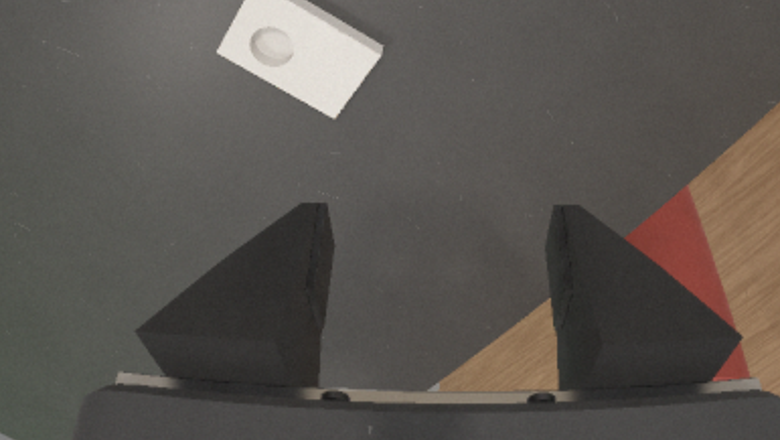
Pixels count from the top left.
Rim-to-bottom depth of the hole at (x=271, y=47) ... 8 millimetres
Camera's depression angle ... 46 degrees
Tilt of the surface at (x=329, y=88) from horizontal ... 0 degrees
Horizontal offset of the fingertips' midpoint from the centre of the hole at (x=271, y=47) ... 86 millimetres
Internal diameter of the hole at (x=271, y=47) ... 20 millimetres
